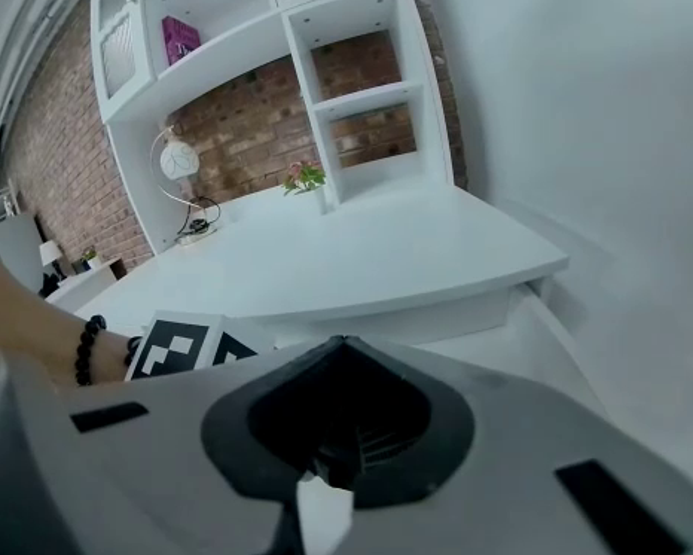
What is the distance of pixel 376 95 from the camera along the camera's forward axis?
406 millimetres

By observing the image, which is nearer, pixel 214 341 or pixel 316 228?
pixel 214 341

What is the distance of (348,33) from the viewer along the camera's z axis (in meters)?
0.42

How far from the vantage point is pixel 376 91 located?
1.265 feet

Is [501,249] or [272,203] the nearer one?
[501,249]

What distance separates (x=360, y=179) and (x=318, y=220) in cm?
30.0

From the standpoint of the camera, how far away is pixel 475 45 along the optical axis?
1.135ft

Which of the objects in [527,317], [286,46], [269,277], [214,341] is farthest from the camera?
[286,46]

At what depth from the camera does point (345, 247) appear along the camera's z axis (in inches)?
14.40

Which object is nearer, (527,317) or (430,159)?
(527,317)

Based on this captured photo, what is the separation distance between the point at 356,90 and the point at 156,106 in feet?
2.46

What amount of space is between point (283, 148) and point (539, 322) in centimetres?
90.4

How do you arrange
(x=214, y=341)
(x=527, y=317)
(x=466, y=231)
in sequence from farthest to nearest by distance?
1. (x=466, y=231)
2. (x=527, y=317)
3. (x=214, y=341)

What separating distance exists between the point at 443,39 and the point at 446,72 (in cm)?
12.1

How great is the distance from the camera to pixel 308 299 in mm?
277

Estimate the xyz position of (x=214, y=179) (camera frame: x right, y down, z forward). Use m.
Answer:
(-0.587, -0.410, 0.836)

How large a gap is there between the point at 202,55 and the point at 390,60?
2.010 feet

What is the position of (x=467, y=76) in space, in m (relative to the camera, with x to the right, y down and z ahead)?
(0.382, -0.595, 0.460)

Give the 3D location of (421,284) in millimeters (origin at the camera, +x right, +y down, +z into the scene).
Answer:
(83, 10, 244)

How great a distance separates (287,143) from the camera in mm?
744

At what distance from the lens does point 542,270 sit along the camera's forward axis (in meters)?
0.20

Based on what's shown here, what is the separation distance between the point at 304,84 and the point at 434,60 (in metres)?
0.55

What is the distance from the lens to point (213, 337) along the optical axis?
0.371 feet
